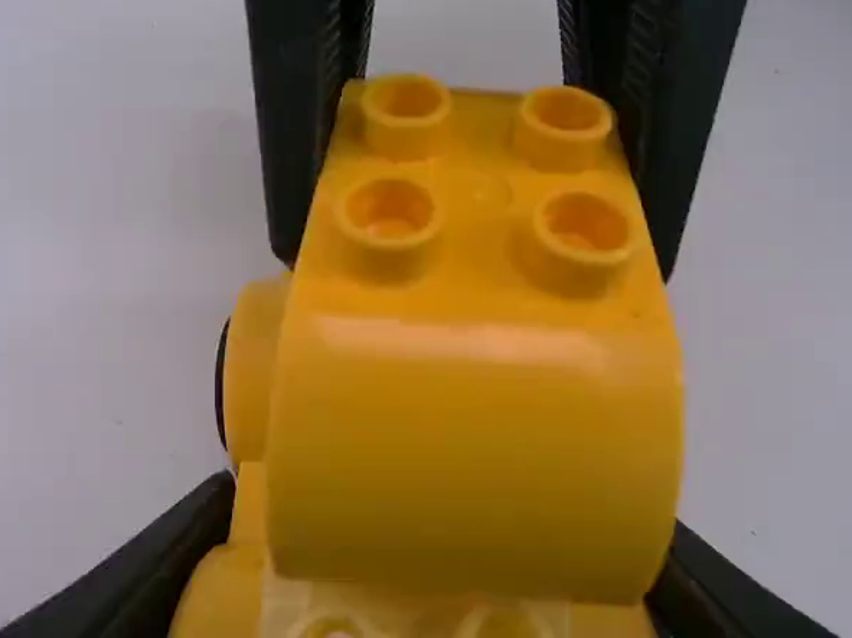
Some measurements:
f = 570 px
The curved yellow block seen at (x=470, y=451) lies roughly five centimetres from the fingertips.
